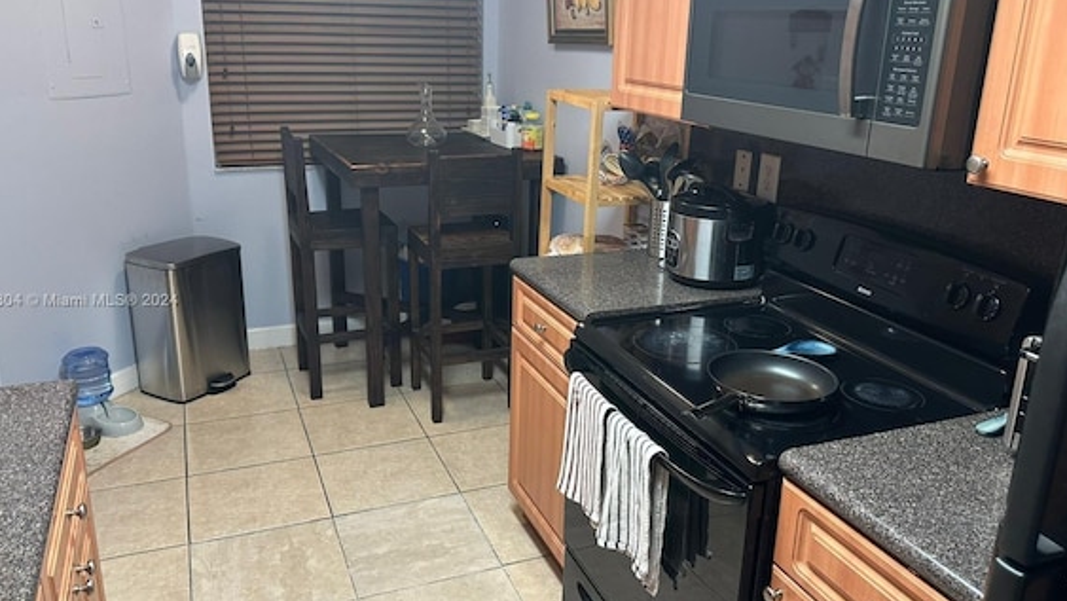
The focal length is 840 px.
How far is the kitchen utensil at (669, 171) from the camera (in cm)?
244.7
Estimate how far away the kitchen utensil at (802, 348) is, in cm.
176.9
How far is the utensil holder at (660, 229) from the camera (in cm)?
235.7
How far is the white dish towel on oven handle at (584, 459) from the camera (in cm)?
183.0
